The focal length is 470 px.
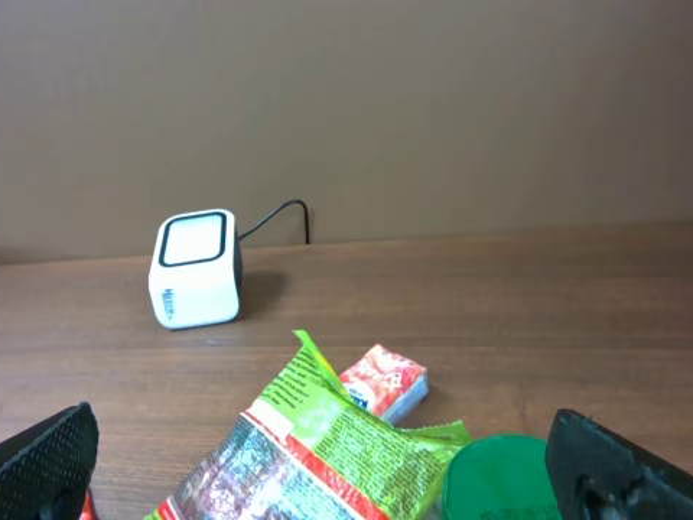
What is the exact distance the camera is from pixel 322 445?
259mm

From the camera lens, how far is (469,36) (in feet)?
1.680

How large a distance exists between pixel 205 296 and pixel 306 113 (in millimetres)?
255

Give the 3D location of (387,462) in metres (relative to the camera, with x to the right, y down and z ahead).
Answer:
(0.021, 0.106, 0.246)

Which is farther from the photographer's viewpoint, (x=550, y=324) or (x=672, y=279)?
(x=672, y=279)

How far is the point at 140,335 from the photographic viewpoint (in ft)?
1.583

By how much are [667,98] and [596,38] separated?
0.350ft

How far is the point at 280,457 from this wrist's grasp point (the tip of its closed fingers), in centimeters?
18.7

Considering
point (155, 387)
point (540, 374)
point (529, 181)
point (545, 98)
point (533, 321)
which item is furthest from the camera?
point (529, 181)

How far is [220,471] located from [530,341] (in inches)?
10.87

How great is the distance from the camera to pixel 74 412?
8.5 cm

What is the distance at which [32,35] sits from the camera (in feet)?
1.800

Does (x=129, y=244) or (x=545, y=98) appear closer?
(x=545, y=98)

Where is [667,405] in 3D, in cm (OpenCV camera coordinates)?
(22.2, 10.1, 33.4)

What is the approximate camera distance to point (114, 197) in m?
0.646

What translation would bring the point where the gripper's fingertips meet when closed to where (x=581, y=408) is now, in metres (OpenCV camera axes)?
(0.171, 0.070, 0.245)

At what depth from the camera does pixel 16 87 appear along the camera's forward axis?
1.907 ft

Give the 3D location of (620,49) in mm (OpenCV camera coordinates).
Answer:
(289, -223, 507)

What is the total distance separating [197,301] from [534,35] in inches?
17.85

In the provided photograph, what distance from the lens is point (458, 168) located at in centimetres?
58.3

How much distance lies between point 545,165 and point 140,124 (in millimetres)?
508

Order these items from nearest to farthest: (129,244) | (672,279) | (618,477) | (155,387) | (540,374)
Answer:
1. (618,477)
2. (540,374)
3. (155,387)
4. (672,279)
5. (129,244)

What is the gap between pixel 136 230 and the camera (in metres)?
0.668

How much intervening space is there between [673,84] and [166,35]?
22.41 inches

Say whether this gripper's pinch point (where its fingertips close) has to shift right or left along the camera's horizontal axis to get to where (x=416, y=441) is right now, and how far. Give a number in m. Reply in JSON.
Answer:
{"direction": "right", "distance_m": 0.042}

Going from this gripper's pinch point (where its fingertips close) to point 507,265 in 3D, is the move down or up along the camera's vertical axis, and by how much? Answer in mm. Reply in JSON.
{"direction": "up", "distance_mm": 29}

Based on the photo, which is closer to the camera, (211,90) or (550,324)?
(550,324)
